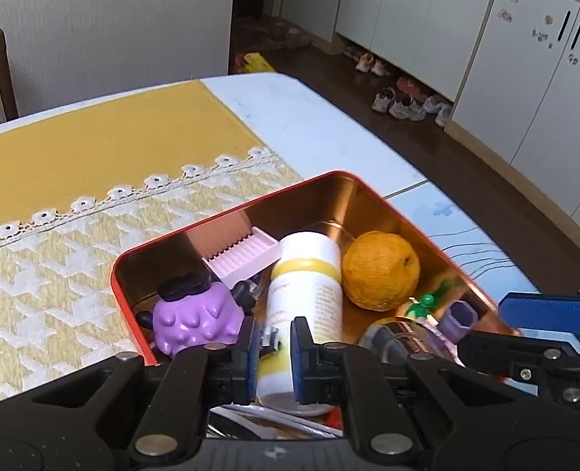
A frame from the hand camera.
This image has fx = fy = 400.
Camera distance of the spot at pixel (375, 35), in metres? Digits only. 2.140
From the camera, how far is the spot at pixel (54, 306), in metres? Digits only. 0.246
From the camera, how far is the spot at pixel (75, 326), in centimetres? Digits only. 23.9
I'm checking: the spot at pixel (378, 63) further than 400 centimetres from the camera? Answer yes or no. no
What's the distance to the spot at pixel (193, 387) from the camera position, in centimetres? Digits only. 8.1
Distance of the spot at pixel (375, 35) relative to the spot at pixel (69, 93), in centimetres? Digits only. 180.2
